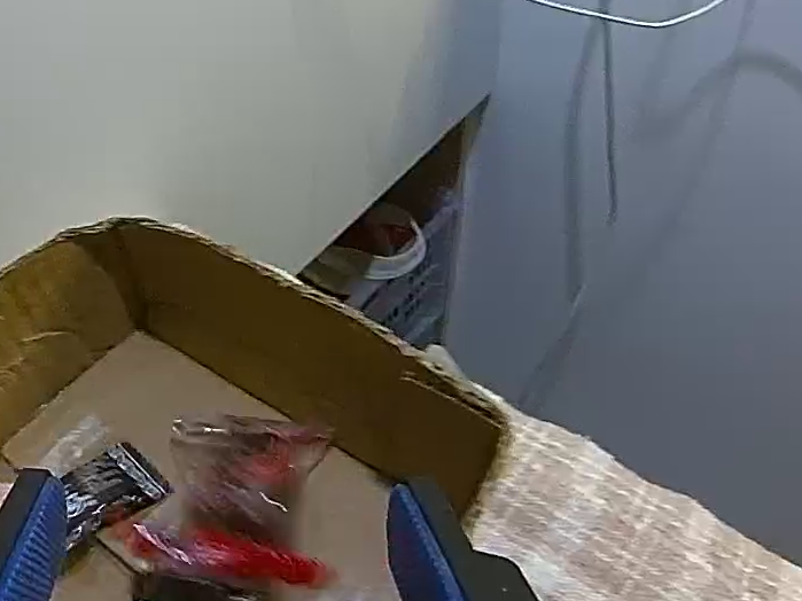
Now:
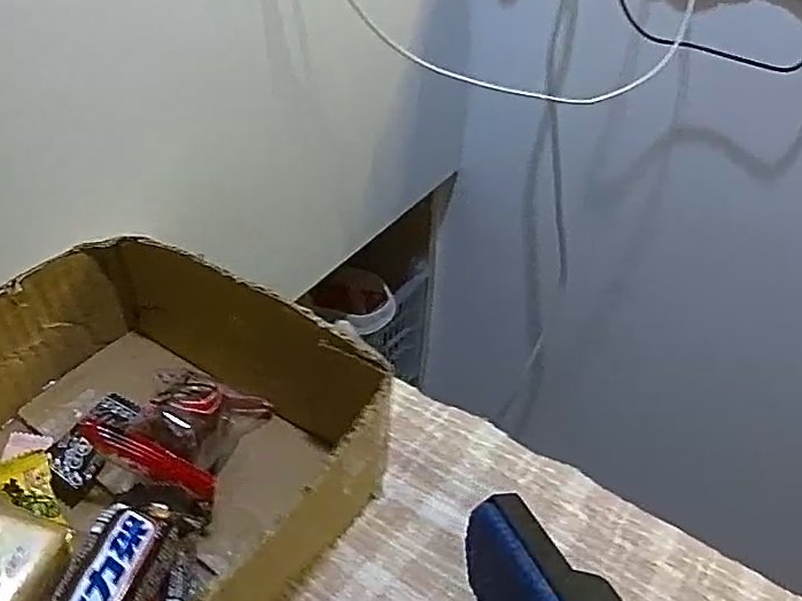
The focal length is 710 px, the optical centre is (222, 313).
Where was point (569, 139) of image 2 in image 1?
[621, 62]
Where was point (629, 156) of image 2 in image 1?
[687, 83]
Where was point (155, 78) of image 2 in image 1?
[150, 1]
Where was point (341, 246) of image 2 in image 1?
[371, 184]
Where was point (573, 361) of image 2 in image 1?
[616, 301]
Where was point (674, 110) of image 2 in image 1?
[737, 34]
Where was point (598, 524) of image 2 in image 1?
[724, 576]
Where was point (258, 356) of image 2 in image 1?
[311, 377]
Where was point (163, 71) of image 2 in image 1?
out of view
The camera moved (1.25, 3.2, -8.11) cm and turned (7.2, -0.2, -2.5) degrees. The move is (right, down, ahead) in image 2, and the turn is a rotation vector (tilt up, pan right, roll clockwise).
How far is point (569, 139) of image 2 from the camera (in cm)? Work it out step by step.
Same point in image 1: (621, 62)
Lens distortion: too large to triangulate
Depth ≈ 60.0 cm
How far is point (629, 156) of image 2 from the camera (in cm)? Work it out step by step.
Same point in image 1: (687, 83)
Lens distortion: too large to triangulate
Depth ≈ 55.8 cm
